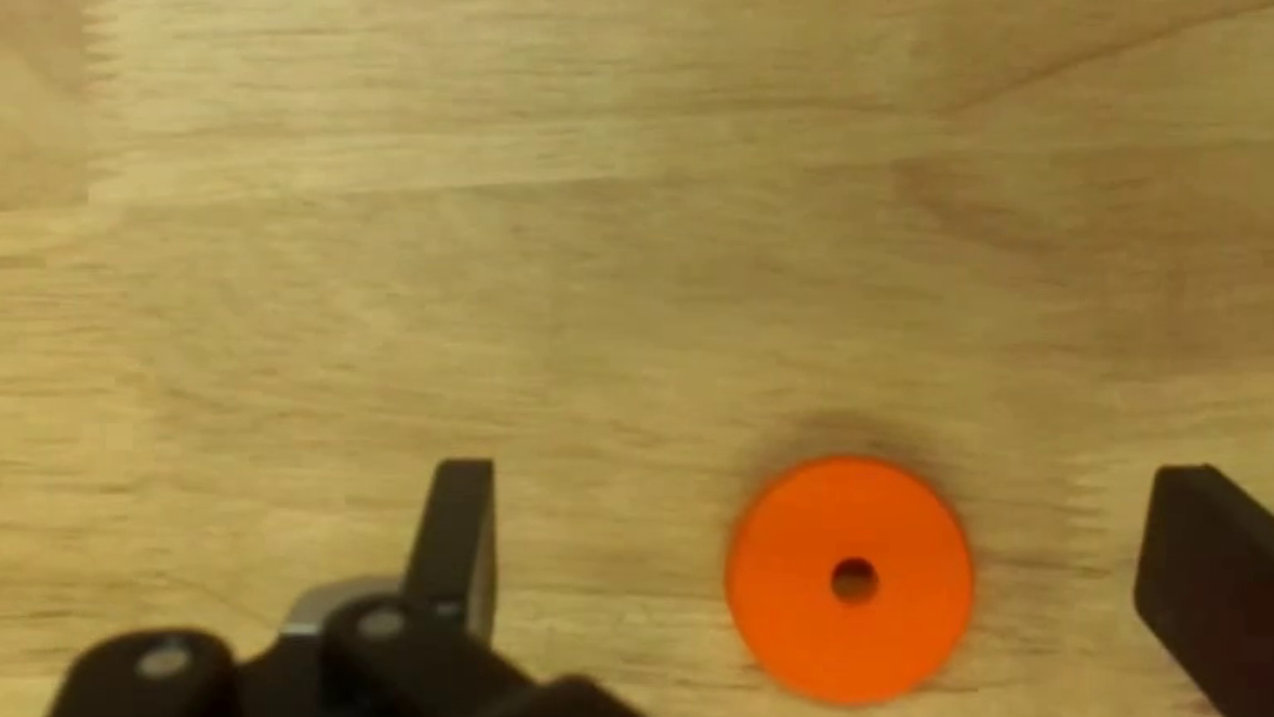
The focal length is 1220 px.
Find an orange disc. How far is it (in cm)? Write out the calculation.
Location: (845, 570)
Edge pixels: (849, 457), (849, 704)
Apparent size = 704 − 457 = 247 px
Physical size ≈ 3.6 cm
Distance = focal length × physical size ÷ apparent size = 1220 × 3.6 ÷ 247 = 17.8 cm
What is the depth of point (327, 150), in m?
0.196
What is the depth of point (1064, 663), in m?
0.187
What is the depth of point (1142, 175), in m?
0.188
